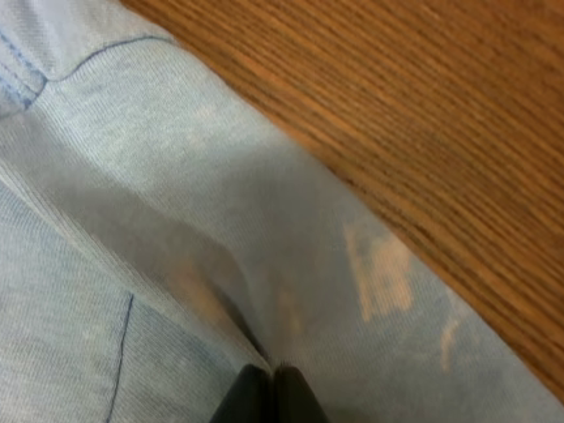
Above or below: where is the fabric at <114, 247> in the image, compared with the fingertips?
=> above
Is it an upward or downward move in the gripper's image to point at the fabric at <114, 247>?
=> up
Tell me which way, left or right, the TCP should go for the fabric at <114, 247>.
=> left
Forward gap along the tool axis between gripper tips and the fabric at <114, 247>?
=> approximately 1.8 cm
